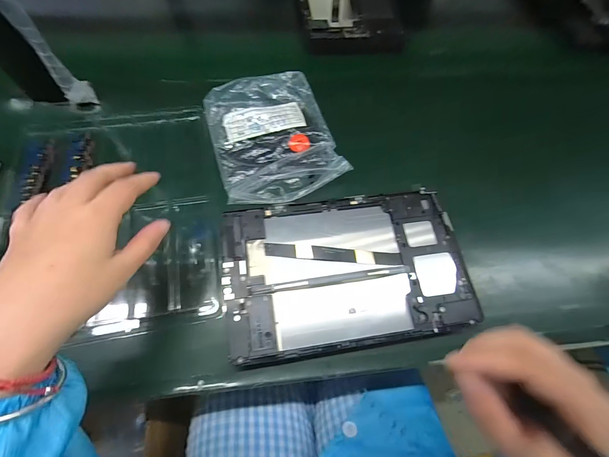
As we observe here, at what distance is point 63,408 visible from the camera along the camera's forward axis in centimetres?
18.1

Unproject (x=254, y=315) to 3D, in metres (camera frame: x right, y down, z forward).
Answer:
(-0.045, 0.079, 0.268)

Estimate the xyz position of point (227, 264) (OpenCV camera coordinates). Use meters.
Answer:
(-0.074, 0.035, 0.284)

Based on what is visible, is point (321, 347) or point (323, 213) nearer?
point (321, 347)

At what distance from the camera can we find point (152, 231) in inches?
8.82

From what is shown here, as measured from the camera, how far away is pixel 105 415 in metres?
0.685

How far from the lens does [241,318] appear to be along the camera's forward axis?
26.6cm

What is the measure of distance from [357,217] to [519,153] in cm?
56.0

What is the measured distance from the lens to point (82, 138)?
0.356 meters

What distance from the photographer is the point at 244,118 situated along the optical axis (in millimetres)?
359

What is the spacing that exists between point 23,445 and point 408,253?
1.019 feet

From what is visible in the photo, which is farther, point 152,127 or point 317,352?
point 152,127

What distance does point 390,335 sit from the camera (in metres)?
0.271

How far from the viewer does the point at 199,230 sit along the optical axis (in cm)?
32.8

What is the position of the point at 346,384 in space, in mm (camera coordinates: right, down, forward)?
(64, 237, 444)

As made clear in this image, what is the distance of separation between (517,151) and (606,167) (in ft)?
0.687

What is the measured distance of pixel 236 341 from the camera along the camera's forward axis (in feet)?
0.850

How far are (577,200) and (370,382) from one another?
1.489 feet

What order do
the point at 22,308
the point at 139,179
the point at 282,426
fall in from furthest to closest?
the point at 282,426
the point at 139,179
the point at 22,308

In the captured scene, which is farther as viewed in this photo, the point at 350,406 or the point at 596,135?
the point at 596,135

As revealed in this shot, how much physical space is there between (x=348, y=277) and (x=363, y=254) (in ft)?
0.111

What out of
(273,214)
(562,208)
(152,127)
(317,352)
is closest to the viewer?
(317,352)

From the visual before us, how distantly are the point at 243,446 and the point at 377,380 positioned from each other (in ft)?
0.660
